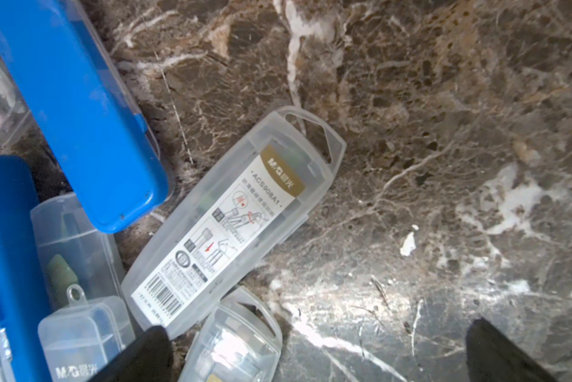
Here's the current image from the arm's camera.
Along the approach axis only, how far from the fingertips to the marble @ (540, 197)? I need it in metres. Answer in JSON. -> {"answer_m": 0.045}
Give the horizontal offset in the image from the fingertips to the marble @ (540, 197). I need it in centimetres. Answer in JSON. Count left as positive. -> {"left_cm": -9.1}
